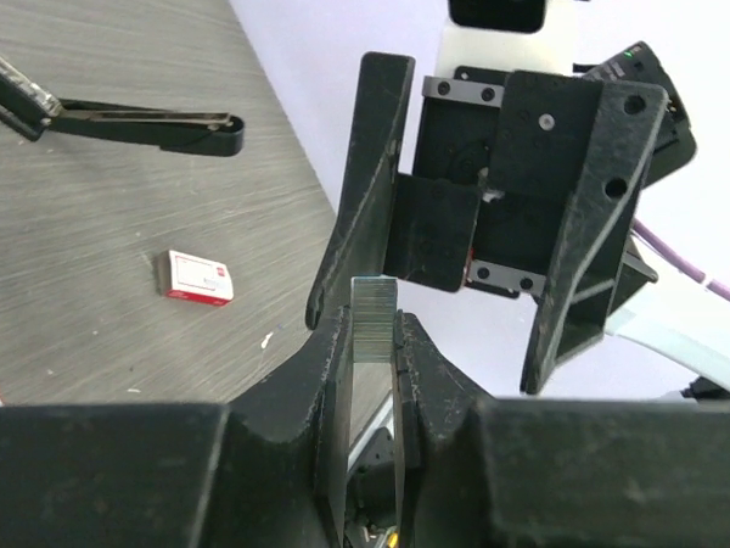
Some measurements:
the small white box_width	4.0 centimeters
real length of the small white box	6.9 centimeters
